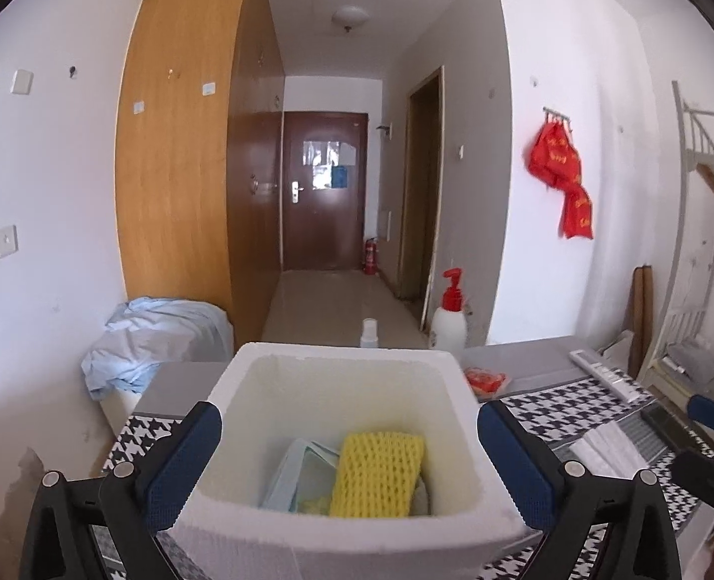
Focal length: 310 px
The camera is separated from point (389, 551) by 0.09 meters.
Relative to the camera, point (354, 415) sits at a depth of 0.25 meters.
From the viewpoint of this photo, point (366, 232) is 3.90 meters away.
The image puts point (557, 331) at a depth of 1.59 meters.
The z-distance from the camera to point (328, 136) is 3.45 meters.
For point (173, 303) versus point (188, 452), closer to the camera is point (188, 452).
